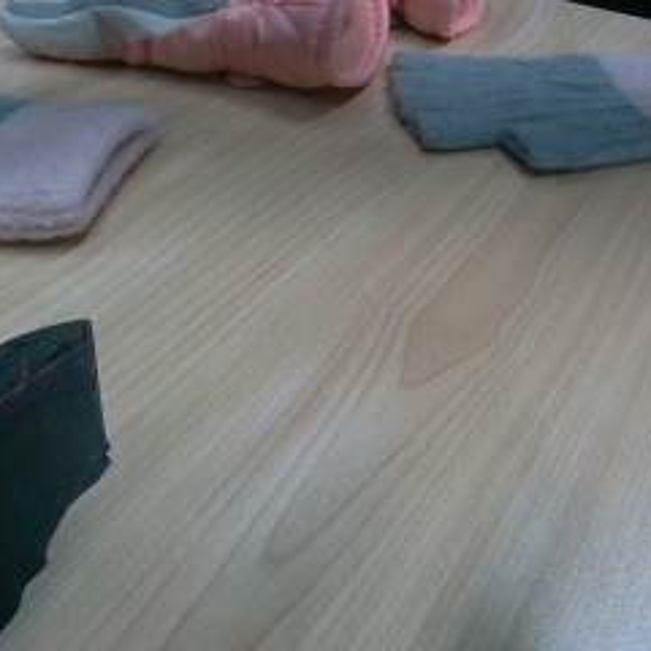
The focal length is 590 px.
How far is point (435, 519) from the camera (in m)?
0.132
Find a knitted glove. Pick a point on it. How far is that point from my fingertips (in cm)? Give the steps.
Where the fingertips would meet: at (378, 365), depth ~ 11.4 cm
Knitted glove: at (305, 44), depth ~ 25.2 cm
Ahead = object depth - fingertip depth = 25.2 - 11.4 = 13.8 cm
Right of the fingertips ~ -2.0 cm
Down from the fingertips ~ -12.8 cm
Total distance = sqrt(ahead**2 + right**2 + down**2) = sqrt(13.8**2 + (-2.0)**2 + (-12.8)**2) = 18.9 cm
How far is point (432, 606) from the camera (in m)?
0.118
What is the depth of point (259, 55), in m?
0.264
